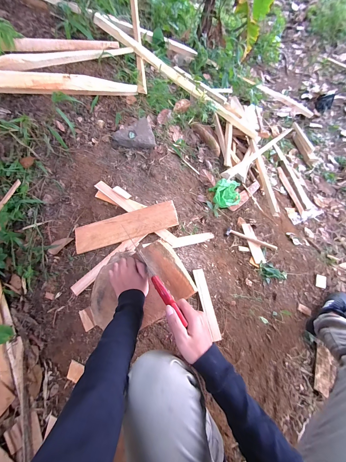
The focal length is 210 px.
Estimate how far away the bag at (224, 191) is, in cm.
102.6
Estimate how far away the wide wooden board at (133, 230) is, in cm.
79.0
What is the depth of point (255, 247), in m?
0.966
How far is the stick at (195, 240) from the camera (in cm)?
84.2
